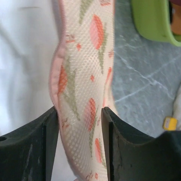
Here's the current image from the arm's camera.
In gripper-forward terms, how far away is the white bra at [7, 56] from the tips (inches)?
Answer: 3 inches
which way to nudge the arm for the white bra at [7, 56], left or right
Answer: Left
